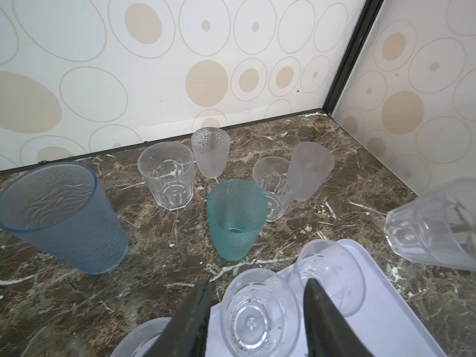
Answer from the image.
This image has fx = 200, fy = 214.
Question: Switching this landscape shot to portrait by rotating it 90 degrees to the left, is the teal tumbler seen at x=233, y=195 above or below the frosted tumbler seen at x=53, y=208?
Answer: Above

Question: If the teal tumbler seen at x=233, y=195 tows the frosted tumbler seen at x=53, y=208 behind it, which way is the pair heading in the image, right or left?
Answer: Right

